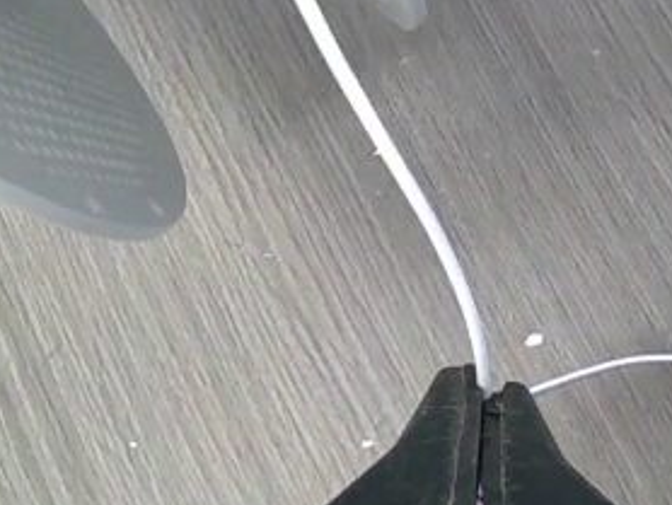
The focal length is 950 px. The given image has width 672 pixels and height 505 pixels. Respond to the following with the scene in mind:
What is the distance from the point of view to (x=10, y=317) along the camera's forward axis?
34.0 cm

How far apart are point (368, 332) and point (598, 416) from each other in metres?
0.078

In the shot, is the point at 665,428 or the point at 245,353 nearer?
the point at 665,428

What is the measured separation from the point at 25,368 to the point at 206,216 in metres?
0.079

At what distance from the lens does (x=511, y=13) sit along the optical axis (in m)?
0.312

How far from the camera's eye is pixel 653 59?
0.297m

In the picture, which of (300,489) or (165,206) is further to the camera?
(300,489)

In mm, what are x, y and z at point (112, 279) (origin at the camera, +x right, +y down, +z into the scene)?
(-73, 9, 333)

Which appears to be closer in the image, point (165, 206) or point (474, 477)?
point (474, 477)

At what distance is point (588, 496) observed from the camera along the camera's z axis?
0.299 ft

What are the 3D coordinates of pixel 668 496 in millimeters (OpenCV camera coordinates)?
(101, 75, 275)

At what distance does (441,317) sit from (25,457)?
14.6cm

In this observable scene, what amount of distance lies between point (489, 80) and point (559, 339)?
8.8 centimetres

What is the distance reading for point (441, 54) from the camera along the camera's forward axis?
31.6 cm

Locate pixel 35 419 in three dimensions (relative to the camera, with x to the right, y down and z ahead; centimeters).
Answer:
(-9.8, 5.6, 33.2)

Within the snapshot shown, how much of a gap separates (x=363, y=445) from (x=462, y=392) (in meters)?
0.176

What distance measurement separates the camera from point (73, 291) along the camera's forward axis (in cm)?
33.6

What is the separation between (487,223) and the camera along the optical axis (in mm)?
303

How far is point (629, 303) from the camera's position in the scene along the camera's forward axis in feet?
0.941

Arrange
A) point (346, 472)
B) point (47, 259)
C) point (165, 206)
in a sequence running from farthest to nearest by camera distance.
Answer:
1. point (47, 259)
2. point (346, 472)
3. point (165, 206)

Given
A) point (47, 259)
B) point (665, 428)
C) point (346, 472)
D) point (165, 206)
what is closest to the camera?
point (165, 206)

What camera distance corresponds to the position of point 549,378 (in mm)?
290

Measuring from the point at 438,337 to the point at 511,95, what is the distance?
0.082m
